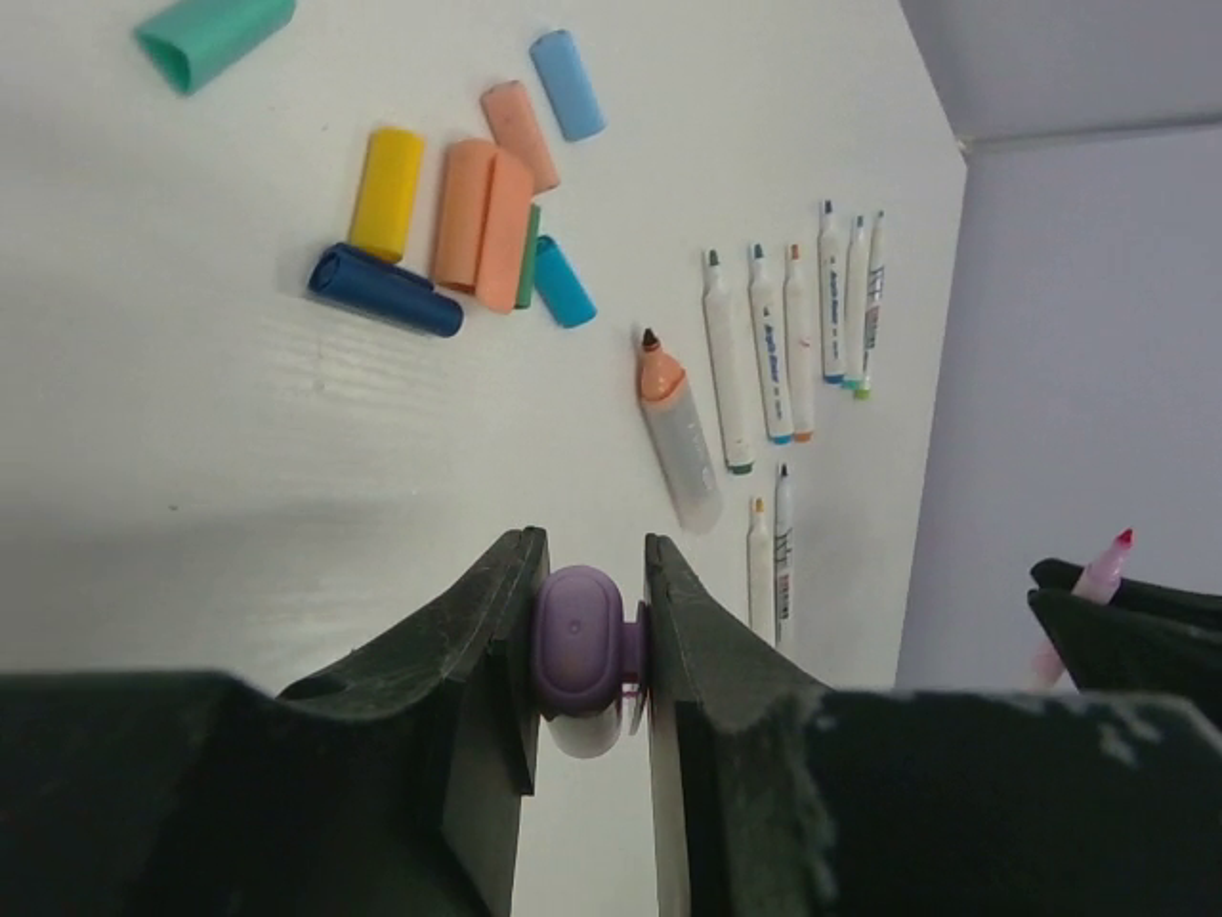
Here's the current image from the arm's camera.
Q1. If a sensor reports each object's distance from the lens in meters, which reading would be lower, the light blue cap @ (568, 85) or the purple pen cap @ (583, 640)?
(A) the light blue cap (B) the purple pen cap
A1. B

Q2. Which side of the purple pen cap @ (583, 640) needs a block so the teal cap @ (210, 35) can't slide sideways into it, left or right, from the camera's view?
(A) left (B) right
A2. A

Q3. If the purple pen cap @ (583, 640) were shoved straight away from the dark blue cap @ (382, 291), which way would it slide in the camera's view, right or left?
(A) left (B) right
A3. B

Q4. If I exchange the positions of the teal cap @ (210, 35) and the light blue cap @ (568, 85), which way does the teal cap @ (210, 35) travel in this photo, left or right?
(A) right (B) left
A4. A

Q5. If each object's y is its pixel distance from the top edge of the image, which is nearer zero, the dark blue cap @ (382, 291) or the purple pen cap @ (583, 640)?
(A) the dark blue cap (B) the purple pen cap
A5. A

